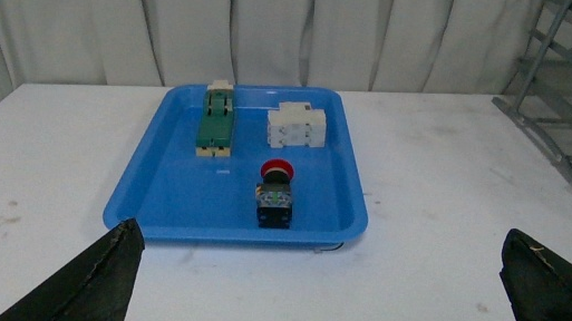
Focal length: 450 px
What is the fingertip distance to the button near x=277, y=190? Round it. about 37 centimeters
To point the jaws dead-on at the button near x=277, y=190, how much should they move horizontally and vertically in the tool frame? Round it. left 1 centimeter, down 22 centimeters
